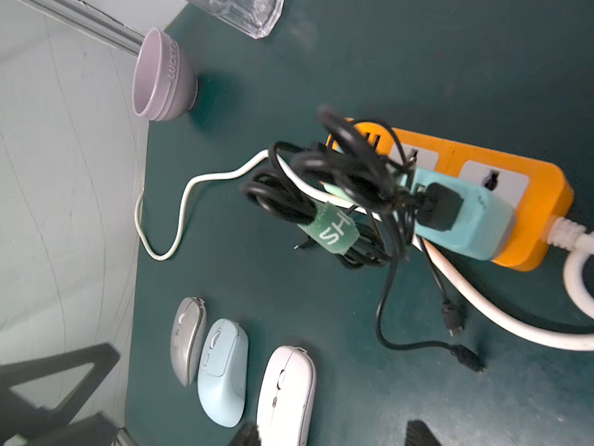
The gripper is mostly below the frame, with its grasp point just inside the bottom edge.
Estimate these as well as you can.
(1) Across and up/down, how far is the light blue plug block located at (475, 238) from where the TCP is pointing, in inches?
Solution: right: 2.3; up: 1.6
(2) How far in front of the end effector tip, along its axis, is the black plug located at (466, 355), in inches?
Solution: 3.2
(3) Does the black plug located at (466, 355) lie on the left-hand or right-hand side of the gripper?
Solution: right
